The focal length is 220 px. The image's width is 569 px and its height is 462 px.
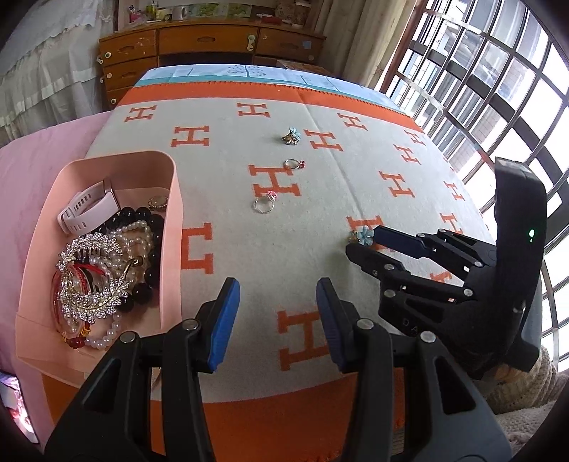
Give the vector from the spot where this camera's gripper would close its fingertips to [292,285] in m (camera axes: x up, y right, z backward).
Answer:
(-0.014, 0.011, -0.034)

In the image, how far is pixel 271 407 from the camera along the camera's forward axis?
110mm

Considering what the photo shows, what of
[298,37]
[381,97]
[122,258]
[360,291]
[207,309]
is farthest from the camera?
[298,37]

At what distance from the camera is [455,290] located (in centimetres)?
9.9

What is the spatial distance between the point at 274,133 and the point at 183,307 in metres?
0.228

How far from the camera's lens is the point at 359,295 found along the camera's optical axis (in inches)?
6.65

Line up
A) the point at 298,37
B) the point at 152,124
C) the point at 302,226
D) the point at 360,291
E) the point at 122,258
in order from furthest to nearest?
the point at 298,37, the point at 152,124, the point at 302,226, the point at 360,291, the point at 122,258

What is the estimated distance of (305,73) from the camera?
18.29 inches

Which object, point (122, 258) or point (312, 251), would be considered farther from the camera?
point (312, 251)

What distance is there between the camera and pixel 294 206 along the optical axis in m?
0.207

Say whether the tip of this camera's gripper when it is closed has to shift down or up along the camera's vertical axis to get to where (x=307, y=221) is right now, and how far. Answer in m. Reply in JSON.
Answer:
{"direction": "up", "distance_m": 0.035}

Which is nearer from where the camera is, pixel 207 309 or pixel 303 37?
pixel 207 309

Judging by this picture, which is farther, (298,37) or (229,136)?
(298,37)

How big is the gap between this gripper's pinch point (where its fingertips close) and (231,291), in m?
0.035

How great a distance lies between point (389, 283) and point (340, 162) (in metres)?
0.179

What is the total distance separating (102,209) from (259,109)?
10.15 inches

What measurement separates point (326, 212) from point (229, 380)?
0.170m

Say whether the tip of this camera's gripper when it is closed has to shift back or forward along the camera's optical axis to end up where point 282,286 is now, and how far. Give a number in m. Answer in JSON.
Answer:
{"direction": "forward", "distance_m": 0.032}

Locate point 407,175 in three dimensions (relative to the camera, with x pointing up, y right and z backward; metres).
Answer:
(0.072, 0.197, -0.288)

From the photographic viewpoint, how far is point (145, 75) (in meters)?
0.335

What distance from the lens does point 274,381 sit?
0.121 meters

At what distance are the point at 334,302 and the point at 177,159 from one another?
0.680 feet

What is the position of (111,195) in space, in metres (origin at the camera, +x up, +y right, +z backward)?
(0.021, -0.131, -0.132)

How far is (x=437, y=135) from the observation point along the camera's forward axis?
2.044ft

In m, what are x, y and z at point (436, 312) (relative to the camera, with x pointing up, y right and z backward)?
(-0.051, 0.090, -0.092)

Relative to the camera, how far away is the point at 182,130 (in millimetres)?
240

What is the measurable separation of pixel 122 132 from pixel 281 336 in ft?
1.014
